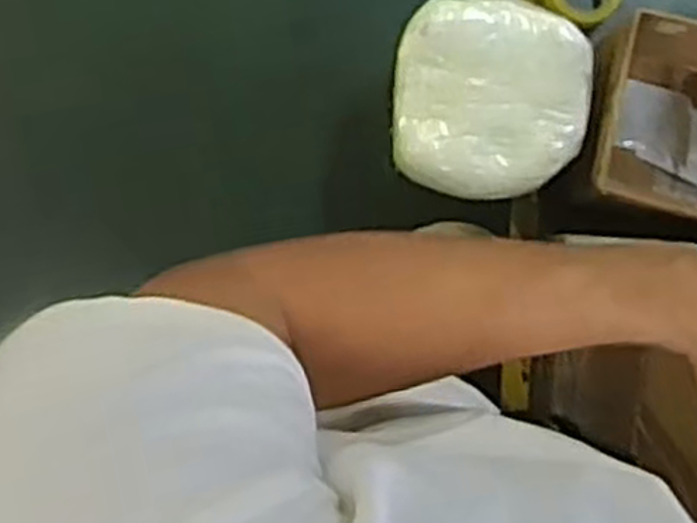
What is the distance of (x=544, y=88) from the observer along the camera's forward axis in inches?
54.07

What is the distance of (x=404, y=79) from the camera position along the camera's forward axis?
1.331 metres

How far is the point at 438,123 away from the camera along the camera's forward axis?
4.392 feet

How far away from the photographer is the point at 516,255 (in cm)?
49.9

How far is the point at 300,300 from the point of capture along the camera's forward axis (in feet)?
1.565

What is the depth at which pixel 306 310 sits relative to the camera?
47.8 centimetres

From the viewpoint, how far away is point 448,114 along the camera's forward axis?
133.4 centimetres

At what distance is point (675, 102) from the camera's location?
1.520 meters

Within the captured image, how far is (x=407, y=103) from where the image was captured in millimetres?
1341
